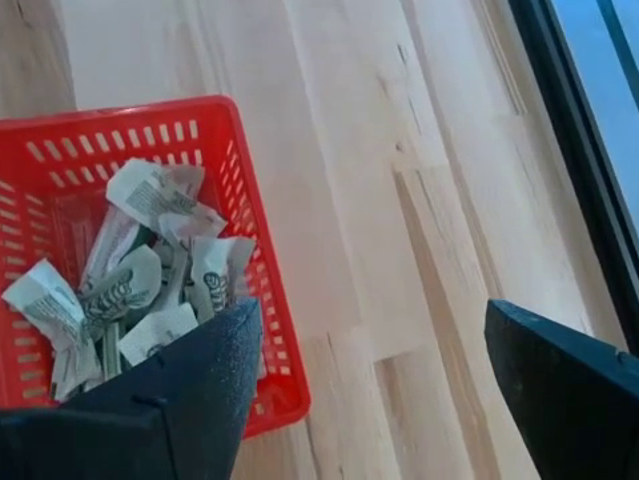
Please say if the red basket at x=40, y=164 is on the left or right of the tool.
left
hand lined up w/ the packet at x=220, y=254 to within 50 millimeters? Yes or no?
no
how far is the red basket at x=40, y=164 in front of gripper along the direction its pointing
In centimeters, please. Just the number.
10.7
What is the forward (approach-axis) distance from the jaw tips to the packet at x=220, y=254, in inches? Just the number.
3.3
